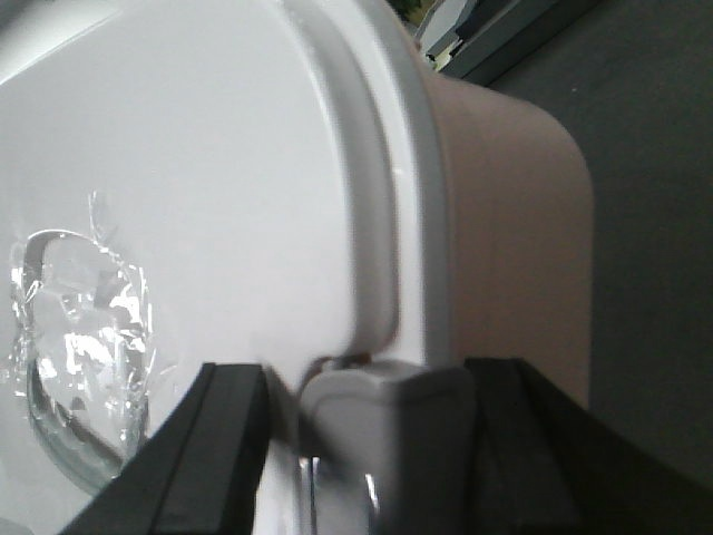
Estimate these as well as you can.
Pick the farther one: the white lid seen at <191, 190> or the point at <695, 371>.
point at <695, 371>
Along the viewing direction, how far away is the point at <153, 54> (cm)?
11.4
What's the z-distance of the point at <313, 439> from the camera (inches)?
3.8
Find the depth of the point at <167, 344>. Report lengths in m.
0.128
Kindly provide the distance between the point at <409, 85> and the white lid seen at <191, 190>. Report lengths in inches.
2.1
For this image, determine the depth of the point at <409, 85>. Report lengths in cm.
8.9
